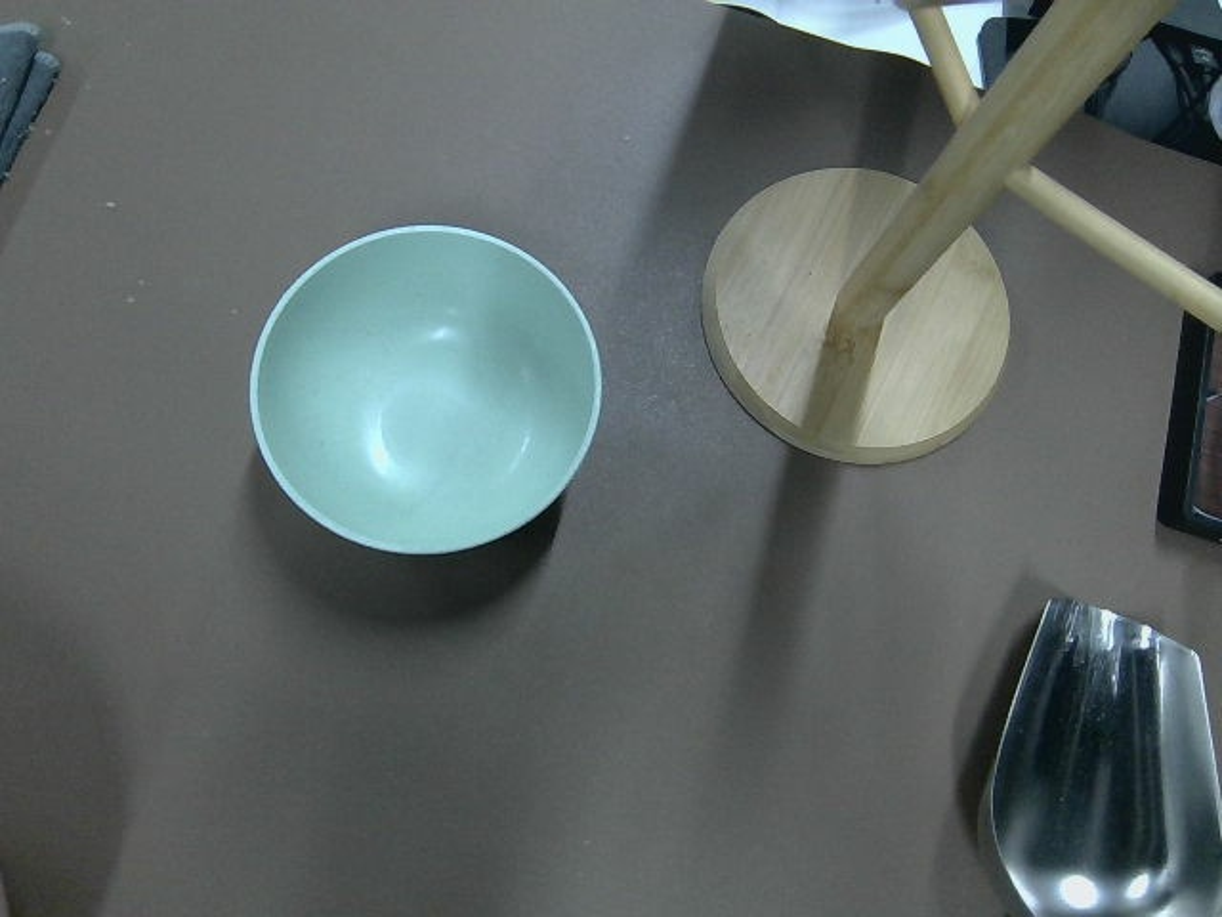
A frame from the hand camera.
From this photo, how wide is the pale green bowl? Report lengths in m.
approximately 0.133 m
